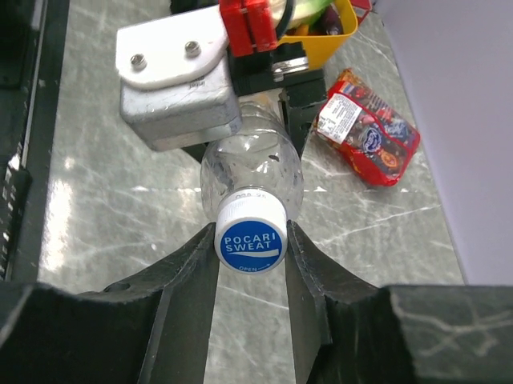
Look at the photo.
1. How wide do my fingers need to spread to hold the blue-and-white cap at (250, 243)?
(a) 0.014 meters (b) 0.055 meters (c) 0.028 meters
c
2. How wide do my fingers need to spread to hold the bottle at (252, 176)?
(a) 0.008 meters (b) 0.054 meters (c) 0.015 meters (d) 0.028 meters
b
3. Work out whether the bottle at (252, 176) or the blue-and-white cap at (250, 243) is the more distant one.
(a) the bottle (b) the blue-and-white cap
a
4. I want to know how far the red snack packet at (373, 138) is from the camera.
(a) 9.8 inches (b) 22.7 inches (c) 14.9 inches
b
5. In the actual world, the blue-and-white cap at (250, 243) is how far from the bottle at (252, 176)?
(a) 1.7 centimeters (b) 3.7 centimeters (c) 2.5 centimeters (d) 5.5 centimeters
b
